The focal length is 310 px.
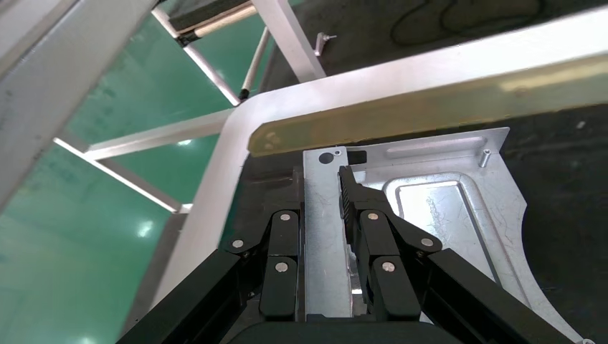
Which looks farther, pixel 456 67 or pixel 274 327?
pixel 456 67

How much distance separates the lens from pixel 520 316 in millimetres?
77

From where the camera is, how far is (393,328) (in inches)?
2.70

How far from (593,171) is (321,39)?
1.09 meters

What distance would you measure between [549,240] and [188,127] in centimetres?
58.9

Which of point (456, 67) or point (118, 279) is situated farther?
point (118, 279)

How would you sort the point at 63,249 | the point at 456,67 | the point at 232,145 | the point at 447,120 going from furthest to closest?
the point at 63,249 → the point at 232,145 → the point at 456,67 → the point at 447,120

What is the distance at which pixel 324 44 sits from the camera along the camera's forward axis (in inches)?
45.70

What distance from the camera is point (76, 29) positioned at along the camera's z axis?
0.17 m

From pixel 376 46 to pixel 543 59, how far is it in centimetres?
82.7

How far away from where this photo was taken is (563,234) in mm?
159

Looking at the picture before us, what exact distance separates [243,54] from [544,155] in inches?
52.10

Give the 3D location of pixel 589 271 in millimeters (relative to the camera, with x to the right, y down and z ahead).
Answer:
(135, 46, 147)

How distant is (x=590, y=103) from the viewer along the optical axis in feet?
0.61

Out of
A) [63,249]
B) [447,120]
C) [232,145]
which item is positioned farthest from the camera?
[63,249]

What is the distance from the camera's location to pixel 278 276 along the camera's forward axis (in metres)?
0.09

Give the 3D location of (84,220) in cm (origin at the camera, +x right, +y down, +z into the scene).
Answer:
(-68.4, 13.8, 95.9)

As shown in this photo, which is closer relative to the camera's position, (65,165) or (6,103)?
(6,103)

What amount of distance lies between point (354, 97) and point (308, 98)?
0.06 m

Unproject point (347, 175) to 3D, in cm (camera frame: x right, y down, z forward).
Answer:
(2.1, 0.0, 15.7)

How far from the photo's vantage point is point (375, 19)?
1.11 meters

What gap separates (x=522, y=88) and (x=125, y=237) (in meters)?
1.17

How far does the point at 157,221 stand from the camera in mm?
1150
